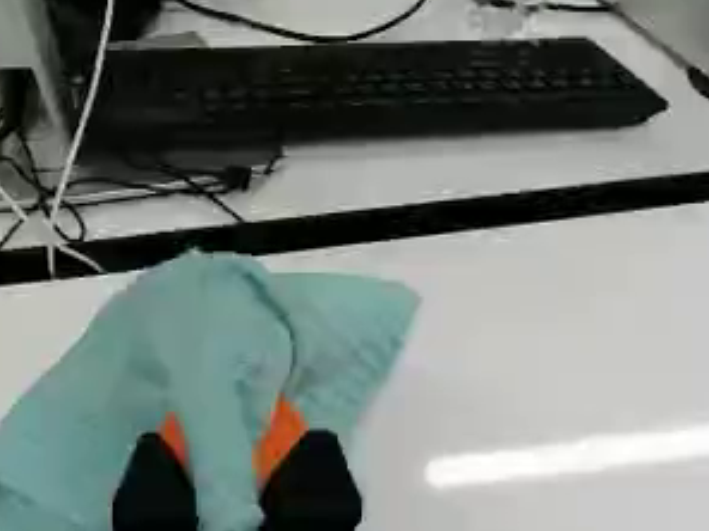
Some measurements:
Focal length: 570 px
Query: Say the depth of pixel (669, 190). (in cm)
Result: around 47.4cm
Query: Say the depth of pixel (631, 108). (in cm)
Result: around 49.2cm
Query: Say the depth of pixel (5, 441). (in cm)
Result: around 16.3cm
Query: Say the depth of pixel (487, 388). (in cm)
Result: around 32.8cm
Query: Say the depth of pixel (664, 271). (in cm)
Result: around 41.0cm
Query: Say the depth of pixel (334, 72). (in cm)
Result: around 46.8cm
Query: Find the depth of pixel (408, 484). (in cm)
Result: around 28.3cm
